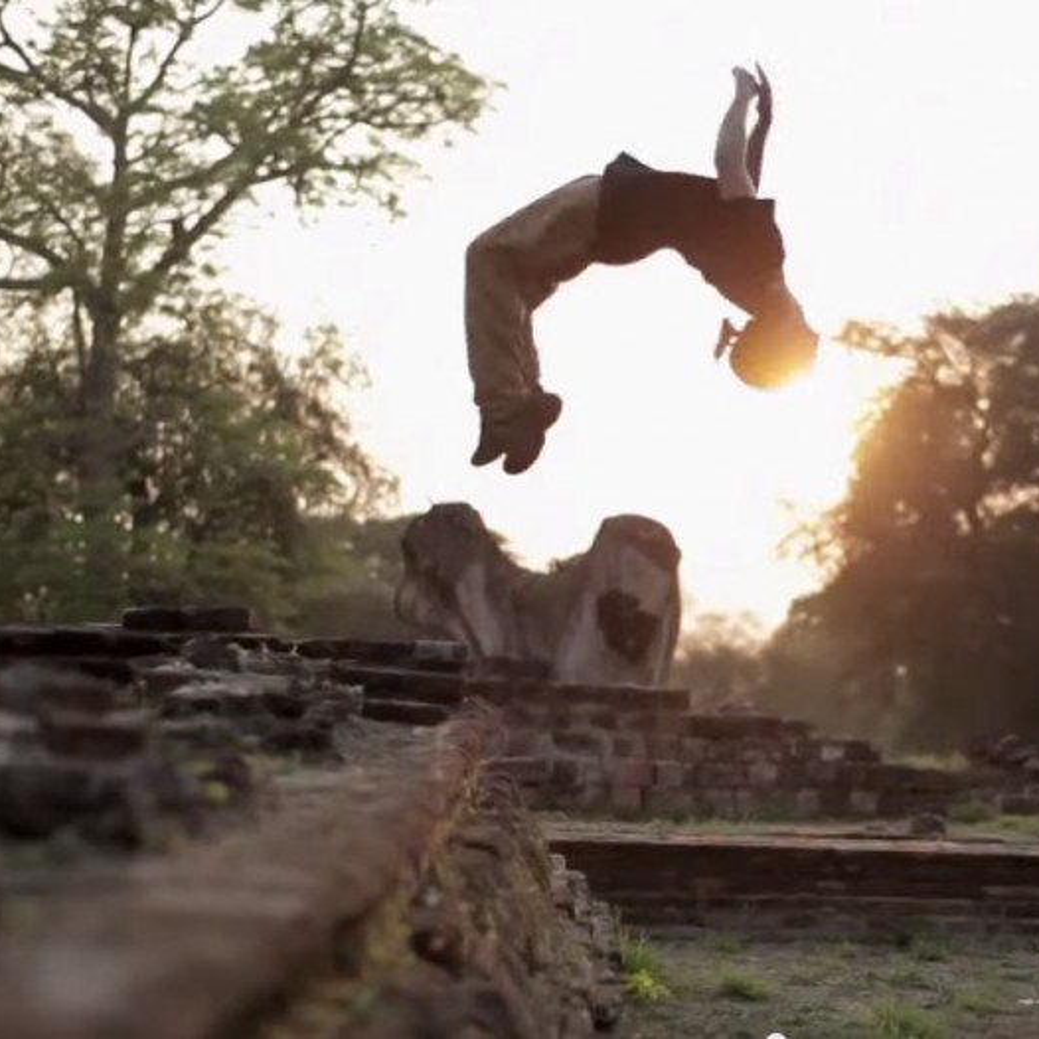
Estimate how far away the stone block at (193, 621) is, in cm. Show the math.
Edge pixels: (119, 619), (251, 619)
True size ~ 34.0 cm
Size in the image = 251 - 119 = 132 px
Focal length ~ 2380 px
Distance = focal length * true size / size in the image = 2380 * 34.0 / 132 = 613.0 cm
